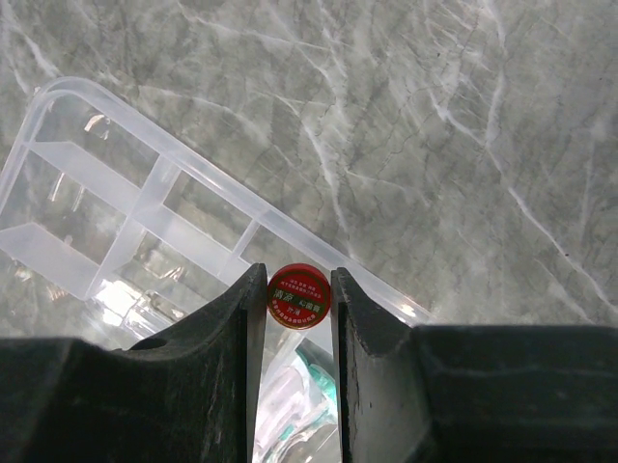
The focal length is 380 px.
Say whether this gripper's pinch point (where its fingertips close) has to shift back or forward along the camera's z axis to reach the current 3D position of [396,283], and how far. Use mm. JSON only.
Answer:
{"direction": "forward", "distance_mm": 32}

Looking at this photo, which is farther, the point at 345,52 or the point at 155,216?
the point at 155,216

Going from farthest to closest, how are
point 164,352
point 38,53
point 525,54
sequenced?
point 38,53
point 525,54
point 164,352

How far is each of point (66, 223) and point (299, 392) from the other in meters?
0.149

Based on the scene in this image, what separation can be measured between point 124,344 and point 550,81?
24.2 centimetres

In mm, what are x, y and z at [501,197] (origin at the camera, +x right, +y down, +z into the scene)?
(82, -14, 167)

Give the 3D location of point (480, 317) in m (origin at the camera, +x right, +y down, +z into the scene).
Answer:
(0.079, 0.043, 0.181)

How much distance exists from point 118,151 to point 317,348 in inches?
5.40

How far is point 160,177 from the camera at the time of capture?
181 millimetres

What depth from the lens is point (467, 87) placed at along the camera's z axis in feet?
0.519

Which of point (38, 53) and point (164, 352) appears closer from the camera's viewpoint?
point (164, 352)

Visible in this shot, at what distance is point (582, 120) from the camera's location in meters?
0.157

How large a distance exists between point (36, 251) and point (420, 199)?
0.198 m

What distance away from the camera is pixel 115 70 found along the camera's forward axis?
6.75 inches

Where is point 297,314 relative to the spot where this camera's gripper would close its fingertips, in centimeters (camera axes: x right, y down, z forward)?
(-0.4, 1.6, -0.4)

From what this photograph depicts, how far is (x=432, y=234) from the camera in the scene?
174 mm

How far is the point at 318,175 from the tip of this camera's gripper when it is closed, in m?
0.048

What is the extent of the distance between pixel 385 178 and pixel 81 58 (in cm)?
15.0

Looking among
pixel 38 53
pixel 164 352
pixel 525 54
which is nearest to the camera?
pixel 164 352

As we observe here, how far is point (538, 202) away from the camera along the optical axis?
166 mm

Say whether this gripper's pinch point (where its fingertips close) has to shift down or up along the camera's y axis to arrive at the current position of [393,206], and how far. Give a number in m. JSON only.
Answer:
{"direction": "up", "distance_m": 0.027}

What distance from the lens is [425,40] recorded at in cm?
15.6

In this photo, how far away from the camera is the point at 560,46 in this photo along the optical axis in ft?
0.498

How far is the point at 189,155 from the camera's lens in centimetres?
17.7

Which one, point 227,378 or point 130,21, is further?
point 130,21

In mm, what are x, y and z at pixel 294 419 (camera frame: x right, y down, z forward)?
(-11, 103, 203)
